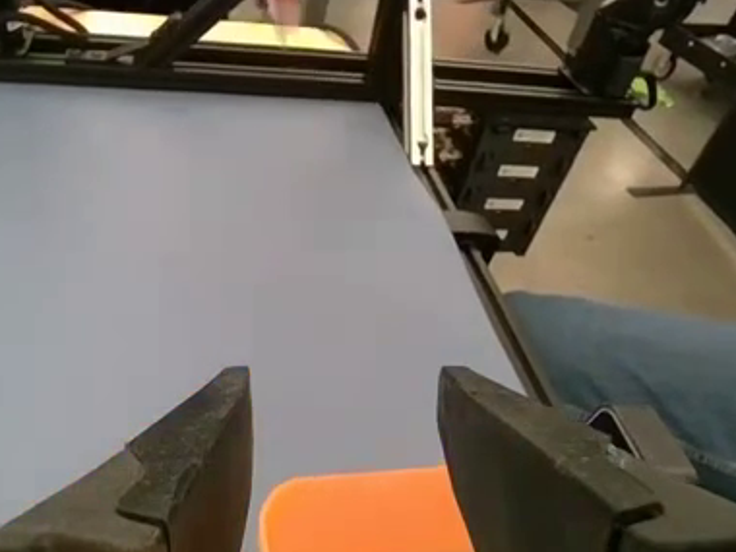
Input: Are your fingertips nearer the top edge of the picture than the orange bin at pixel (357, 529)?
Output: Yes.
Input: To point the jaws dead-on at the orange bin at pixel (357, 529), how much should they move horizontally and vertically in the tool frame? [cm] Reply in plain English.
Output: The alignment correction needed for the orange bin at pixel (357, 529) in the tool frame is 1.8 cm to the right and 12.2 cm down.
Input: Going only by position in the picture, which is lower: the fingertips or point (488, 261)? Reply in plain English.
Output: In the picture, the fingertips appear lower than point (488, 261).
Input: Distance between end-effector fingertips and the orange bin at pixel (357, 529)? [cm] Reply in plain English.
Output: Straight-line range from the fingertips to the orange bin at pixel (357, 529): 16.7 cm.
